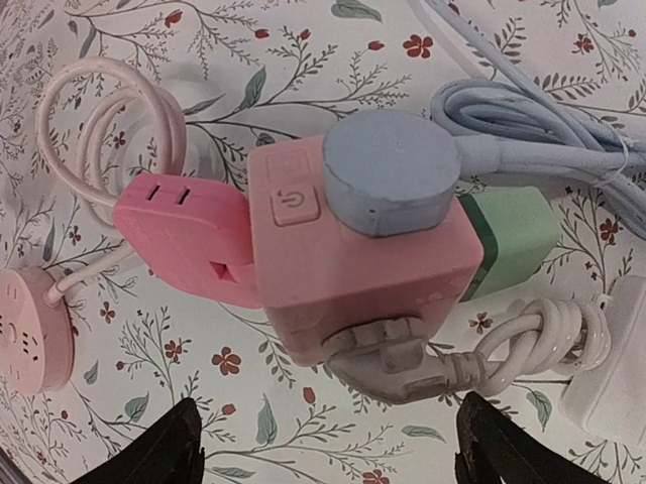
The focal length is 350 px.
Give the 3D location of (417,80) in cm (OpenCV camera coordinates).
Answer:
(4.8, -8.3, 16.2)

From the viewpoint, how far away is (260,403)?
0.17 m

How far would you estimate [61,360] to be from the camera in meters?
0.19

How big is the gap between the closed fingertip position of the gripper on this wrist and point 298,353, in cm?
2.8

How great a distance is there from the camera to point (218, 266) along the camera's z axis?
122 millimetres

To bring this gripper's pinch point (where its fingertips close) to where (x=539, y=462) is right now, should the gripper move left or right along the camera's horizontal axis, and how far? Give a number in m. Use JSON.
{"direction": "right", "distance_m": 0.044}

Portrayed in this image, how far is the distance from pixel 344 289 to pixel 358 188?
0.086ft

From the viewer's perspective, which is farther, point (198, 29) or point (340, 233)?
point (198, 29)

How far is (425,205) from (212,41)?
18.4 centimetres

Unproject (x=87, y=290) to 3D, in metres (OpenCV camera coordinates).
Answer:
(-0.163, 0.035, 0.197)

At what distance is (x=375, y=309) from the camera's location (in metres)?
0.10

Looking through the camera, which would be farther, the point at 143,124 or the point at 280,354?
the point at 143,124

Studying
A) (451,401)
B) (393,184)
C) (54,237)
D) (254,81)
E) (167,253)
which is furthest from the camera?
(54,237)

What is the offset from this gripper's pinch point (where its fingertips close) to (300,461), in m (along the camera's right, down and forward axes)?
(-0.015, 0.070, 0.070)

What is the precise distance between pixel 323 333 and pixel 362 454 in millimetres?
102

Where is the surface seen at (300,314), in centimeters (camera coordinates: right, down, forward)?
(-0.6, 2.0, 9.1)

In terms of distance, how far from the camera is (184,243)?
115 mm

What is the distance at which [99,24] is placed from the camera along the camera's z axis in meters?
0.21

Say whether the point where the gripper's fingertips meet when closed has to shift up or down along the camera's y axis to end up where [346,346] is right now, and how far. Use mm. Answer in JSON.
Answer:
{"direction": "up", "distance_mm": 20}

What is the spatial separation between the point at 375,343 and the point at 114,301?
0.17 metres

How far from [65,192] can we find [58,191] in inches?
0.41

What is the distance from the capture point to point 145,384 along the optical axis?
184mm

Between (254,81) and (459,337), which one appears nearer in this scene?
(459,337)

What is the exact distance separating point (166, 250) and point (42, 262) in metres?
0.18

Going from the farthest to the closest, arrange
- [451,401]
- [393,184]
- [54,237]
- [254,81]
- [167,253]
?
[54,237] → [254,81] → [451,401] → [167,253] → [393,184]

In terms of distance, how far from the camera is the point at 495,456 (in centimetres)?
6.7

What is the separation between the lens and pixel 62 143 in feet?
0.69
